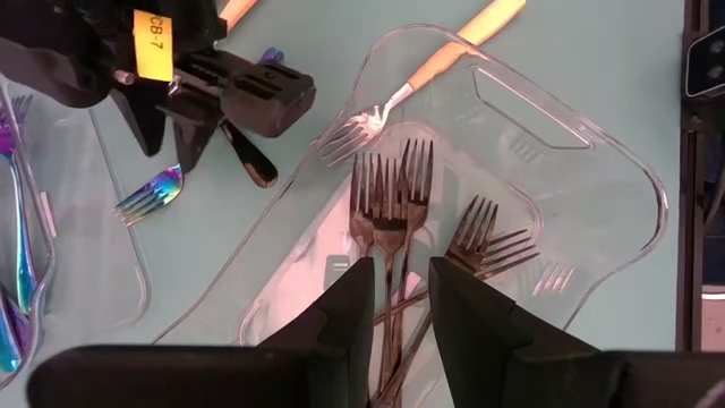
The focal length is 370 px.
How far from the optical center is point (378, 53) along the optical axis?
0.972 ft

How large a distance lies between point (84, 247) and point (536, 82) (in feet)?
1.26

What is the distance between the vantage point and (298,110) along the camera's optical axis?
0.20 metres

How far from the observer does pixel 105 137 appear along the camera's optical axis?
299mm

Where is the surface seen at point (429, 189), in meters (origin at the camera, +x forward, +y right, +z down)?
(0.280, 0.049, -0.014)

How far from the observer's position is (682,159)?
0.28 meters

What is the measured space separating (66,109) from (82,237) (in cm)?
10.8

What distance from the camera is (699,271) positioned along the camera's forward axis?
271mm

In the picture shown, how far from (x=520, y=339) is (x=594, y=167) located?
0.897 feet

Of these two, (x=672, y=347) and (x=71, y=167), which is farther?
(x=71, y=167)

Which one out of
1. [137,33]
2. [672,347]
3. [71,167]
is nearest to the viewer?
[137,33]

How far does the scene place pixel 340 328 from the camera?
6.4cm

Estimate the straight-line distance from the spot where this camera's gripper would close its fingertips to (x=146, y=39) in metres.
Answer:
0.15

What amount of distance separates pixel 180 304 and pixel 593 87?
0.37m

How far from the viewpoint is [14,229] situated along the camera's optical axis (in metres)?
0.29

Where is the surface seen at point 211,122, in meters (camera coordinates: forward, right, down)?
(0.219, -0.093, -0.051)

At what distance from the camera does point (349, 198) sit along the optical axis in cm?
28.6

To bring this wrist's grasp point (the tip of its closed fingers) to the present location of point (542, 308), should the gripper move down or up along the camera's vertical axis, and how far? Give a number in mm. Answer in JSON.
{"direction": "down", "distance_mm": 56}

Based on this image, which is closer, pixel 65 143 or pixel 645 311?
pixel 645 311

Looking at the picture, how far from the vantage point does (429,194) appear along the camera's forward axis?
0.28 meters

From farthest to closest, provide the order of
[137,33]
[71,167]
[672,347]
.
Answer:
[71,167] → [672,347] → [137,33]

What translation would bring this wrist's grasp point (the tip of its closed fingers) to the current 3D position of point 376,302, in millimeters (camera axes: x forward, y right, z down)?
(162, -2, 51)

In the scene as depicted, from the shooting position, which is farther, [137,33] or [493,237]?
[493,237]

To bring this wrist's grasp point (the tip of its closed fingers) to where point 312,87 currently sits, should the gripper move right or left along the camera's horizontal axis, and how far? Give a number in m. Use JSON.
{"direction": "left", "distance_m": 0.040}

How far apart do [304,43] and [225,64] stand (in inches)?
4.50

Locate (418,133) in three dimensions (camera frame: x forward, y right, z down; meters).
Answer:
(0.289, 0.041, -0.059)

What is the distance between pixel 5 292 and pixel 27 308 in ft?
0.07
